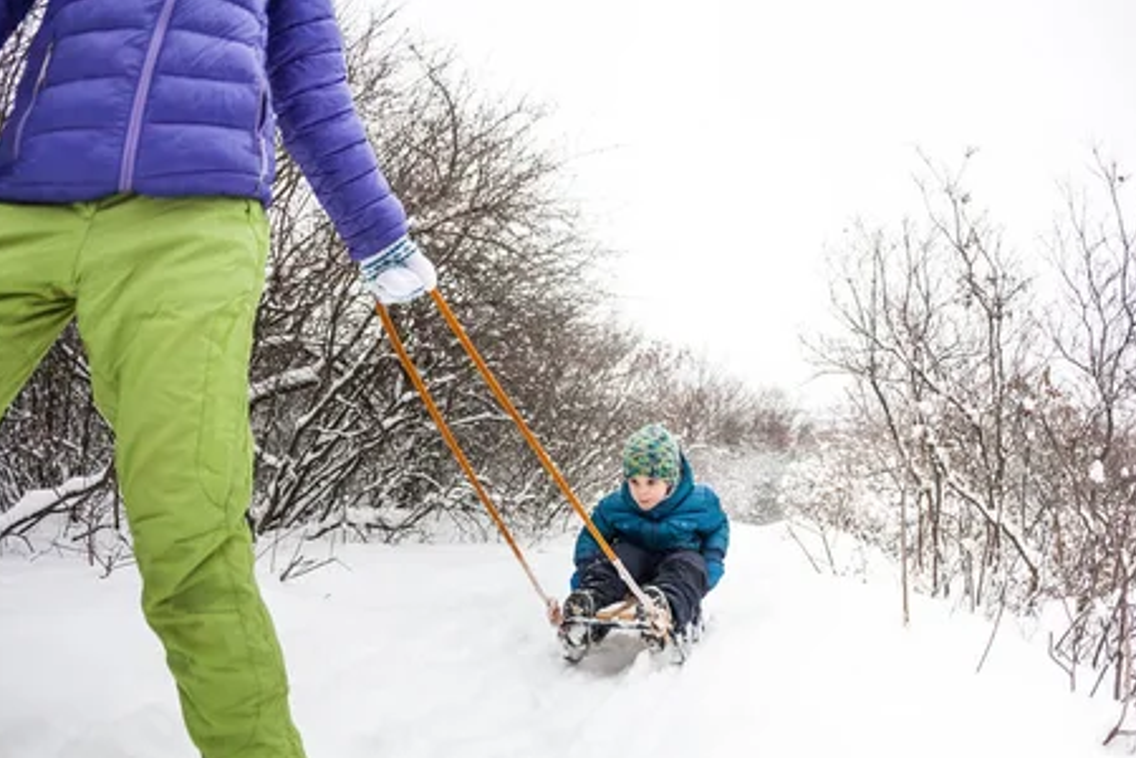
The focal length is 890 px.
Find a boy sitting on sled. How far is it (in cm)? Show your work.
Position in the image: (650, 541)
Opposite edges: (579, 655), (685, 456)
Apparent size = √((685 - 579)² + (655 - 456)²) = 225 px
Physical size ≈ 61.1 cm
Distance = focal length · physical size / apparent size = 890 · 61.1 / 225 = 241.7 cm
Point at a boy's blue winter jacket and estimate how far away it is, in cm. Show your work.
Position in the image: (662, 524)
Opposite edges: (581, 531), (728, 521)
Apparent size = √((728 - 581)² + (531 - 521)²) = 147 px
Physical size ≈ 40.2 cm
Distance = focal length · physical size / apparent size = 890 · 40.2 / 147 = 243.4 cm
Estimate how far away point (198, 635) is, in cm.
113.0
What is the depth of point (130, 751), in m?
1.38
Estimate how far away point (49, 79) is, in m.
1.12
